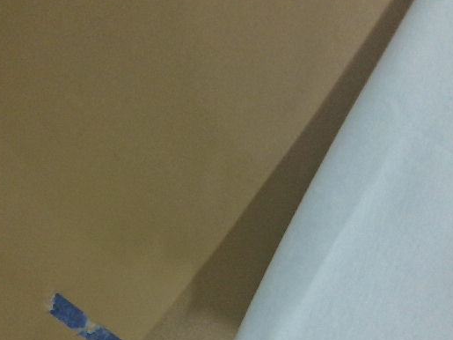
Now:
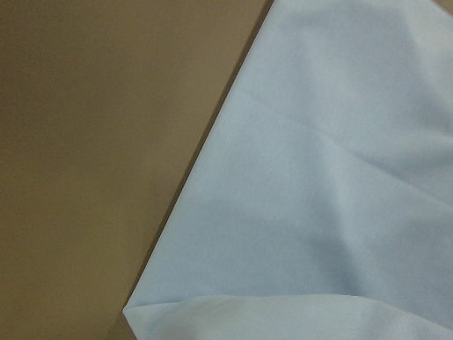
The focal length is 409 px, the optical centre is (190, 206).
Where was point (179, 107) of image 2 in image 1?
out of view
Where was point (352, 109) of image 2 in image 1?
out of view
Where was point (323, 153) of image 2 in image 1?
out of view
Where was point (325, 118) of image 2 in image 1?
out of view
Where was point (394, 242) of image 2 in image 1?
out of view
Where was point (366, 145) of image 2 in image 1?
out of view
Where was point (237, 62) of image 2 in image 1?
out of view
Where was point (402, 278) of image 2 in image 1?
out of view
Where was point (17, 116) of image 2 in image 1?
out of view
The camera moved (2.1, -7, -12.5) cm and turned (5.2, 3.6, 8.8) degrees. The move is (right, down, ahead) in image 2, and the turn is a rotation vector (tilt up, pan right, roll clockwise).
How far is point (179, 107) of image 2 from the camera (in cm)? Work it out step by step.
Match in image 1: out of view, so can't triangulate
Depth ≈ 30.4 cm
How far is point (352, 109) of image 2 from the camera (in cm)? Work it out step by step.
Match in image 1: out of view, so can't triangulate
Depth ≈ 31.8 cm
